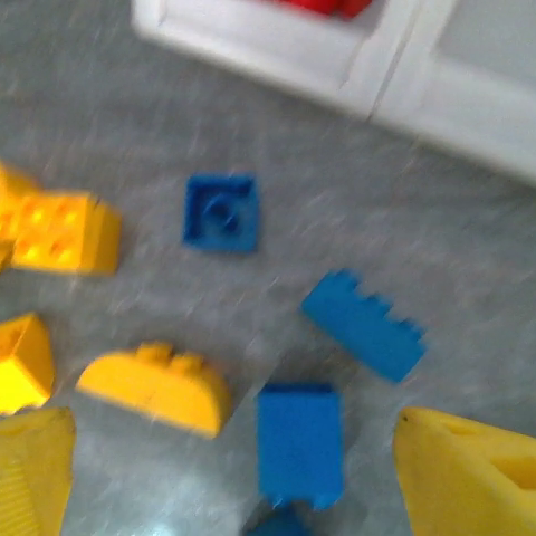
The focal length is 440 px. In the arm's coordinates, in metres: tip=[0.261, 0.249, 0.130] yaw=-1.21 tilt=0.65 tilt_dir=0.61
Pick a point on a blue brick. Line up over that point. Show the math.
Blue brick: at (299, 441)
Where the gripper would land: (274, 386)
Error right in the image ≈ 0.011 m
Error up in the image ≈ -0.020 m
Image right, in the arm's axes = (cos(yaw), sin(yaw)) = (cos(-1.21), sin(-1.21)) = (0.353, -0.936)
Image up, in the arm's axes = (-sin(yaw), cos(yaw)) = (0.936, 0.353)
Move = error right * image right + error up * image up = 0.011 * (0.353, -0.936) + (-0.020) * (0.936, 0.353) = (-0.015, -0.017) m
Goal = tip + move = (0.261, 0.249) + (-0.015, -0.017) = (0.246, 0.232) m
Distance to move = sqrt((-0.015)^2 + (-0.017)^2) = 0.023 m
Lined up before the move (within 0.02 m)? 0.023 >= 0.02, so no
